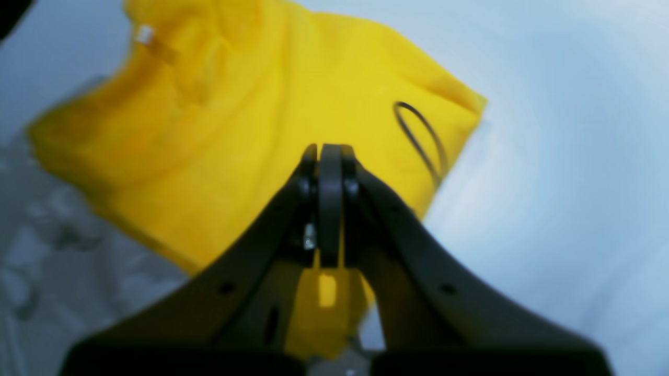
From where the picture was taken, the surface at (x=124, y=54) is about 25.3 centimeters away.
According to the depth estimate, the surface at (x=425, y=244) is 6.9 centimeters from the camera.
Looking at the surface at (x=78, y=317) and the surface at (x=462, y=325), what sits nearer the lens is the surface at (x=462, y=325).
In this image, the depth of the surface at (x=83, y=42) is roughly 26.2 centimeters.
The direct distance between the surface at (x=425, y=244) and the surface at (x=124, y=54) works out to 30.9 centimeters.
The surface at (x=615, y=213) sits 18.9 centimeters from the camera.
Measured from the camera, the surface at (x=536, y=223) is 19.6 centimeters away.
